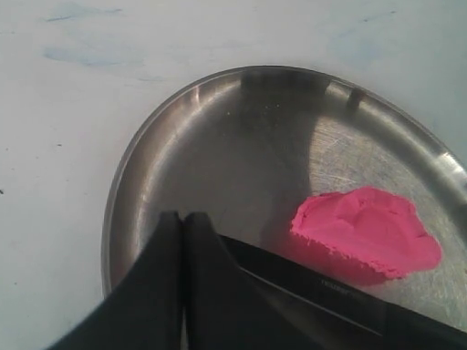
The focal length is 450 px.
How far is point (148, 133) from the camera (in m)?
0.254
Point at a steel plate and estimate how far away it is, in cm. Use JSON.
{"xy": [250, 140], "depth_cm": 28.9}
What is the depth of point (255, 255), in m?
0.235
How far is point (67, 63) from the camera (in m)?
0.293
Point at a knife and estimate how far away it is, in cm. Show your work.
Pixel: (400, 325)
Opposite edges: (338, 317), (350, 287)
Span in pixels = sqrt((350 - 338)**2 + (317 - 287)**2) = 32 px
Real span ~ 1.6 cm
Depth = focal length * real span / span in pixels = 450 * 1.6 / 32 = 22.5 cm
